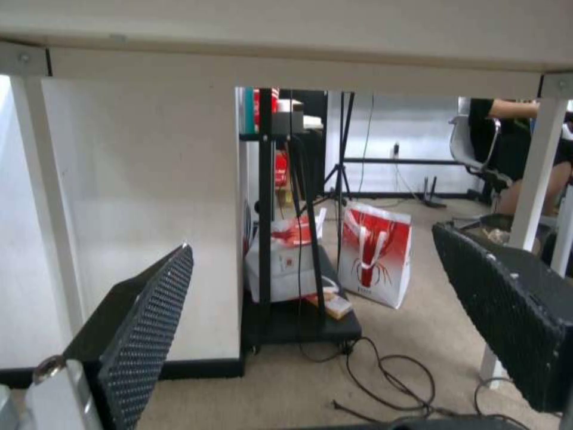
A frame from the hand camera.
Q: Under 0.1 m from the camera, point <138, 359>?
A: Yes
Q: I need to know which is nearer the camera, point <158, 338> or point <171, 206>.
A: Point <158, 338>
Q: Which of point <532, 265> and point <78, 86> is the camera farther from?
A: Point <78, 86>
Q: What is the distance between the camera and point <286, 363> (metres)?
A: 0.985 m
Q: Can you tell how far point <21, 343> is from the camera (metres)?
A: 0.841 m
